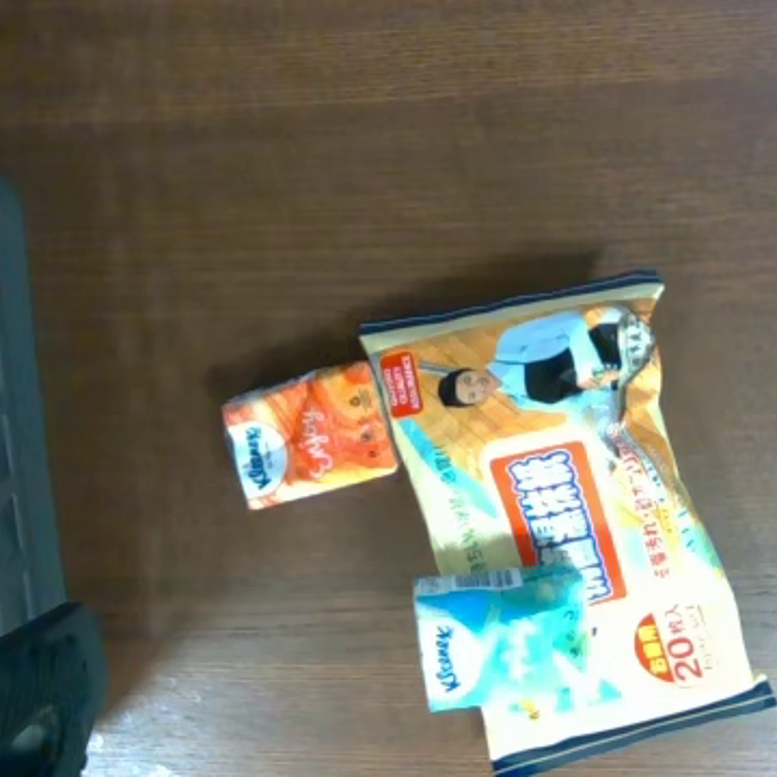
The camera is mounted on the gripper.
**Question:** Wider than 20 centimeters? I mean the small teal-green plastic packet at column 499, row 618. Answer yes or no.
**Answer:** no

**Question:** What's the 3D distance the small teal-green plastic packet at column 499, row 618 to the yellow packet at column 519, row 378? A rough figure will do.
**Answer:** 10 centimeters

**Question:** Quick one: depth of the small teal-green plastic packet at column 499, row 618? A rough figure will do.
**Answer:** 29 centimeters

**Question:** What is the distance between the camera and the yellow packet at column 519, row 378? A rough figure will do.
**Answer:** 30 centimeters

